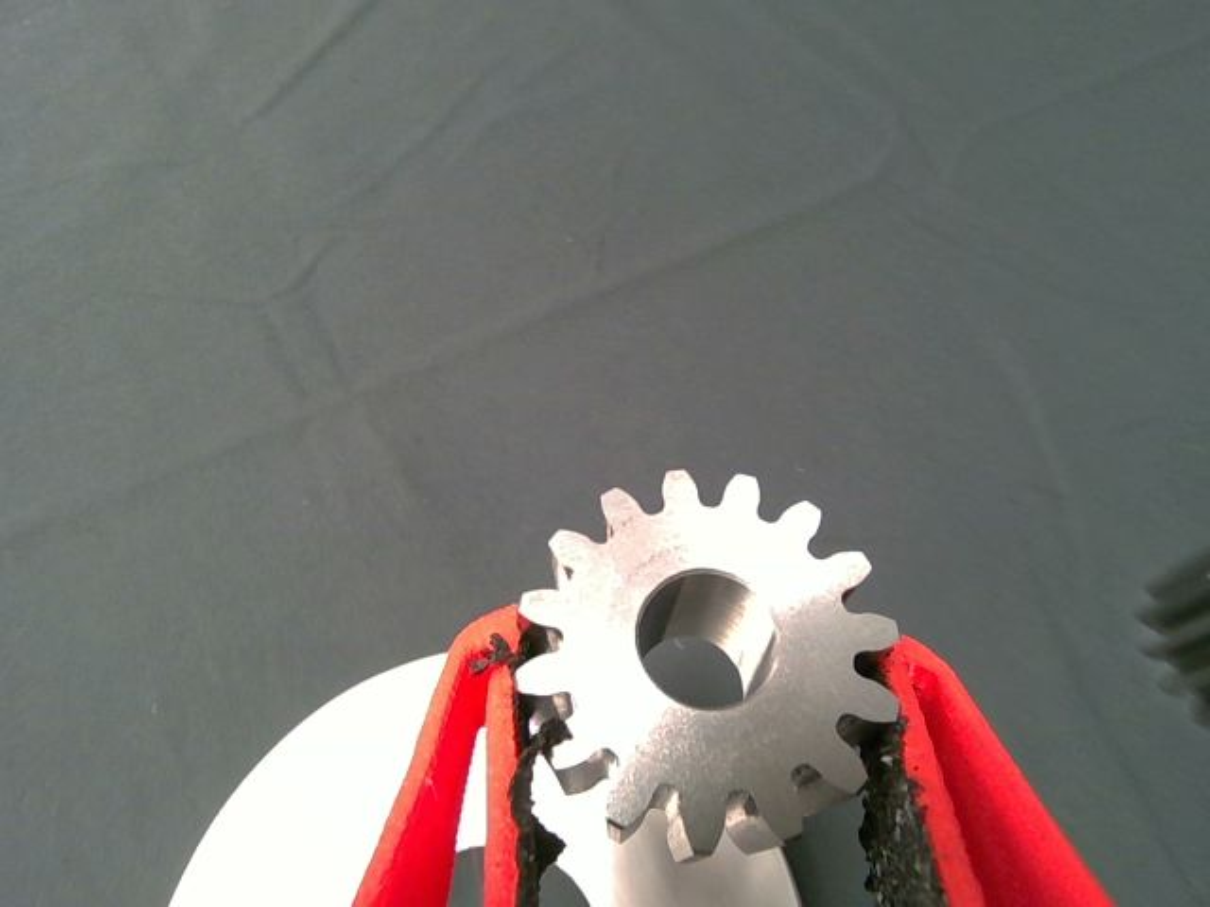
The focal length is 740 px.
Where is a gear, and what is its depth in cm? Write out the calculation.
Position in the image: (725, 577)
Opposite edges: (645, 512), (785, 839)
Size in pixels = √((785 − 645)² + (839 − 512)²) = 356 px
True size ≈ 3.8 cm
Distance = focal length × true size ÷ size in pixels = 740 × 3.8 ÷ 356 = 7.9 cm
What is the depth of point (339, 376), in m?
0.231
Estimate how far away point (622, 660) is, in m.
0.080
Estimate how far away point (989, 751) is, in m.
0.073
